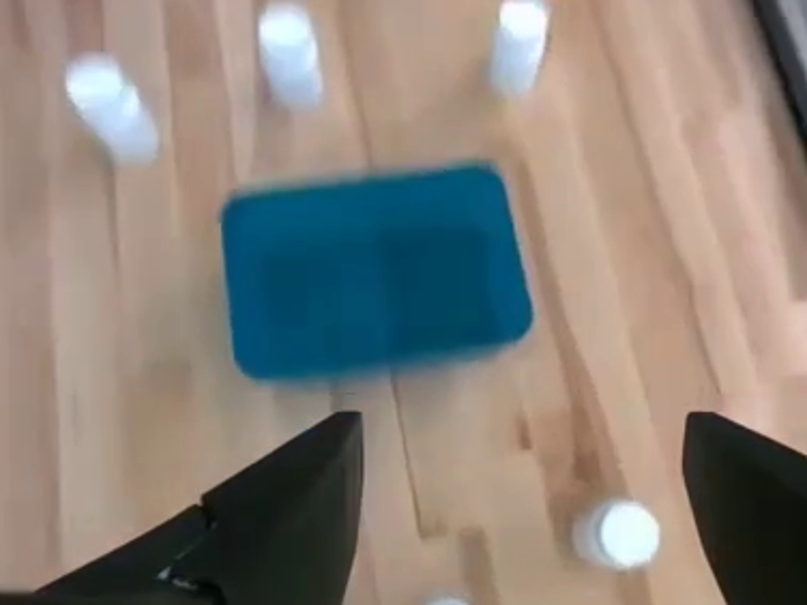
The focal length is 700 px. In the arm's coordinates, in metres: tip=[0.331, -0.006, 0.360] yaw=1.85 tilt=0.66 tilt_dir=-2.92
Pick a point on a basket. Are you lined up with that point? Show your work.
Basket: pixel (376, 271)
Spot straight below the gripper: (463, 528)
Error right in the image: about -0.063 m
Error up in the image: about 0.175 m
Image right, in the arm's axes = (cos(yaw), sin(yaw)) = (cos(1.85), sin(1.85)) = (-0.276, 0.961)
Image up, in the arm's axes = (-sin(yaw), cos(yaw)) = (-0.961, -0.276)
Move = error right * image right + error up * image up = -0.063 * (-0.276, 0.961) + 0.175 * (-0.961, -0.276) = (-0.151, -0.109) m
Goal = tip + move = (0.331, -0.006) + (-0.151, -0.109) = (0.180, -0.115) m
Length of the move = sqrt((-0.151)^2 + (-0.109)^2) = 0.186 m
Lined up (within 0.02 m)? 0.186 >= 0.02, so no
